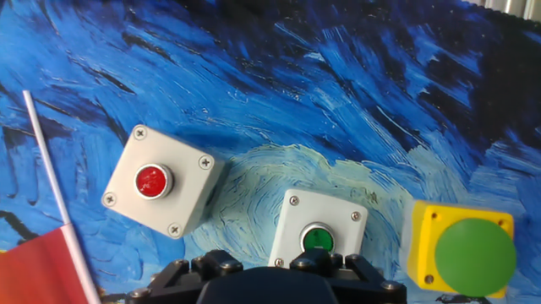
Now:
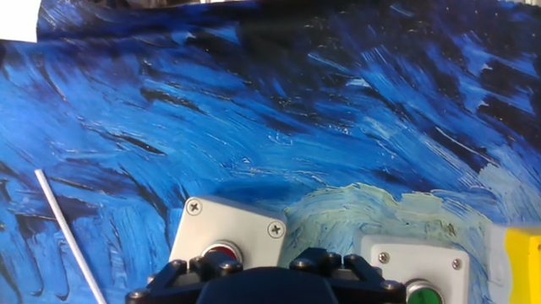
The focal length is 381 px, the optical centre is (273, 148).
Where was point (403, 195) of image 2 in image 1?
[337, 161]
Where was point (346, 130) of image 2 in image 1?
[297, 97]
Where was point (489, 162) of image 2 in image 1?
[419, 144]
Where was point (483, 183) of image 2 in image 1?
[410, 161]
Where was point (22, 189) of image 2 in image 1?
[11, 105]
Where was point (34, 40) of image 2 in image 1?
out of view
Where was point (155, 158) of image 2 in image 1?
[126, 96]
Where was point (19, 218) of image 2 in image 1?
[5, 130]
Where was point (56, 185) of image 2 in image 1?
[39, 106]
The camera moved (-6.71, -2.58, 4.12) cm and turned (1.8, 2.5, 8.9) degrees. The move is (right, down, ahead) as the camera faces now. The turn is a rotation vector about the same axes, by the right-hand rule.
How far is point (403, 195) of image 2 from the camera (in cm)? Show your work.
In image 1: (337, 161)
Lens distortion: small
With the camera's turn undone = (337, 161) rotated by (-1.8, -2.5, -8.9) degrees = (322, 164)
Shift in x = 322 − 403 = -81 px
Pixels from centre = 322 − 273 = 49 px
Depth = (focal length × move right − pixels from centre × move ahead) ÷ shift = (381 × (-6.71) − 49 × 4.12) ÷ (-81) = (-2556.51 − 201.88) ÷ (-81) = -2758.39 ÷ (-81) = 34.1 cm
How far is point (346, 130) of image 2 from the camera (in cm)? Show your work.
In image 1: (297, 97)
Lens distortion: small
With the camera's turn undone = (297, 97) rotated by (-1.8, -2.5, -8.9) degrees = (273, 107)
Shift in x = 273 − 346 = -73 px
Pixels from centre = 273 − 273 = 0 px
Depth = (focal length × move right − pixels from centre × move ahead) ÷ shift = (381 × (-6.71) − 0 × 4.12) ÷ (-73) = (-2556.51 − 0) ÷ (-73) = -2556.51 ÷ (-73) = 35.0 cm
